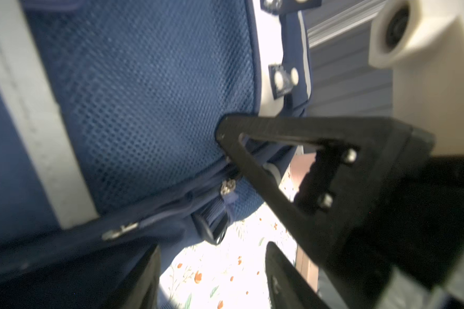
From the bag at pixel (x=102, y=84), the jaws are off to the right as seen in the photo.
Direction to move the gripper sideways, toward the navy fabric at pixel (x=147, y=61): left.
